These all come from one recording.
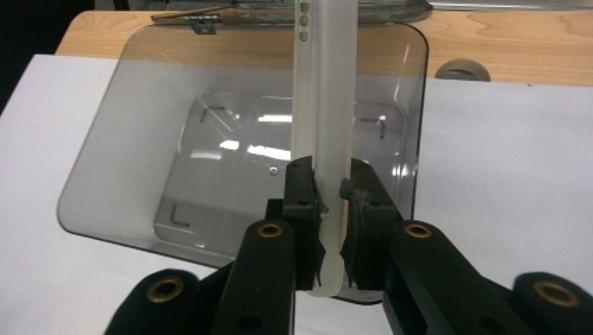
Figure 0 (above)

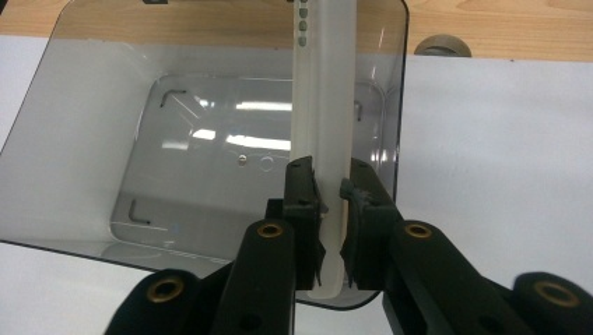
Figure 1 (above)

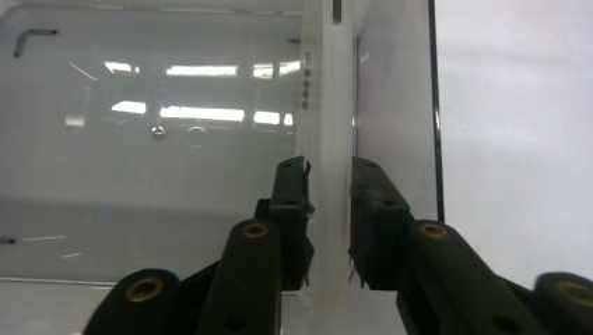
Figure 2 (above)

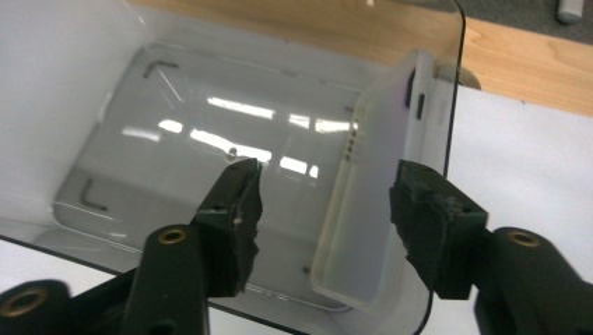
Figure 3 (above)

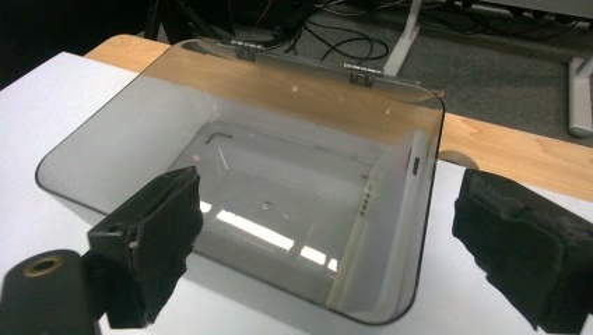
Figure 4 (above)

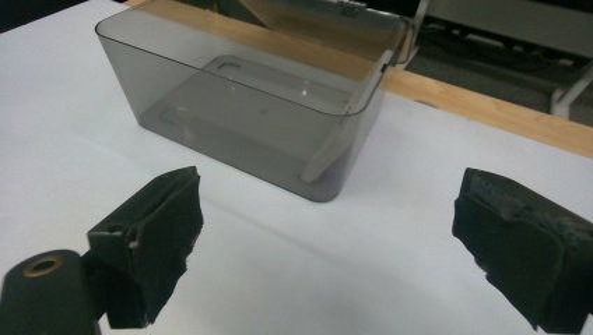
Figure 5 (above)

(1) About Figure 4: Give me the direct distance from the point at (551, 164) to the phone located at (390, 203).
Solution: ~19.7 centimeters
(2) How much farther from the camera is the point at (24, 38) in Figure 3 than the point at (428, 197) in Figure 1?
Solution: 3.6 centimeters
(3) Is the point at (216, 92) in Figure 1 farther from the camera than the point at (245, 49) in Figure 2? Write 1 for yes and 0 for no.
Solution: 1
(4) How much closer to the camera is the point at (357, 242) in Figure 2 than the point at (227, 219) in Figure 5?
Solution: 16.4 centimeters
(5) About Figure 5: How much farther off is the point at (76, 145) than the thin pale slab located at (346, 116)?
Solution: ~10.3 centimeters
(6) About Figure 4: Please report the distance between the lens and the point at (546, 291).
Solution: ~6.3 centimeters
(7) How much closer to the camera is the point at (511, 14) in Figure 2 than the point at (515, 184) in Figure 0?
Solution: 4.9 centimeters
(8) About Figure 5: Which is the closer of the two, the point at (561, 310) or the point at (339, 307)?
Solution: the point at (561, 310)
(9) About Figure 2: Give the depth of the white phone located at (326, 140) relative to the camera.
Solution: ~8.8 centimeters
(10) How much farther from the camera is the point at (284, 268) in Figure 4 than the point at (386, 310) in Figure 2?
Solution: 8.3 centimeters
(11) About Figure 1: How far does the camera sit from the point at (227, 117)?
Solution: ~27.6 centimeters
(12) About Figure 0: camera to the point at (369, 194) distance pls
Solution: ~8.2 centimeters
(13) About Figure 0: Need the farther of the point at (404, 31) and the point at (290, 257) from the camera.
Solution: the point at (404, 31)
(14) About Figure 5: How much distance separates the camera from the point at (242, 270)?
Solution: ~22.1 centimeters
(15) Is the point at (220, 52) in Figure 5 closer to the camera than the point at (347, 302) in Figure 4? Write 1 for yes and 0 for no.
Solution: 0
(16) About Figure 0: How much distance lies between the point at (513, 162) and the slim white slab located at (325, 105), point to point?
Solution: ~23.4 centimeters
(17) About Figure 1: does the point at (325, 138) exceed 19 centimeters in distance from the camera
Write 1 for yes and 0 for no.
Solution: 0
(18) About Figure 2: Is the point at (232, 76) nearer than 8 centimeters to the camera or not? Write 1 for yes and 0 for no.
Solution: 0
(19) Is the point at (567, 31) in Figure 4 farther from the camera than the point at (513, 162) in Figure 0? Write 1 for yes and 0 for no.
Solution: 1
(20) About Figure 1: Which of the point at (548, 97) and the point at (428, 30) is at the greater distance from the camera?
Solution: the point at (428, 30)
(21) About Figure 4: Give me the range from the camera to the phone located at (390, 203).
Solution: ~27.8 centimeters
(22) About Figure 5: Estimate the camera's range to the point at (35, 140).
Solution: ~29.2 centimeters
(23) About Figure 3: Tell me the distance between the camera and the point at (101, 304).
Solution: ~6.1 centimeters
